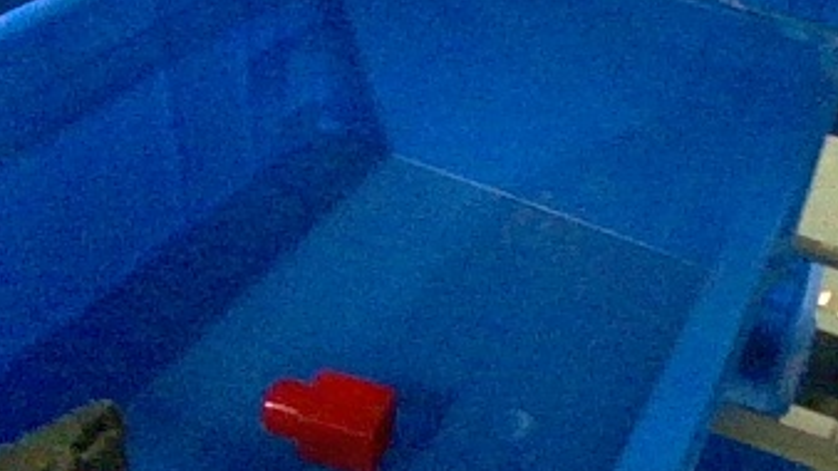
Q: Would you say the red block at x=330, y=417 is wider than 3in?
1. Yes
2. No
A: 2
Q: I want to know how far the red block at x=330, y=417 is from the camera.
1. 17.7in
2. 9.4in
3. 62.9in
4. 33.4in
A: 1
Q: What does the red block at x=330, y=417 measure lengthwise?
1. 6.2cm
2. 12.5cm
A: 1
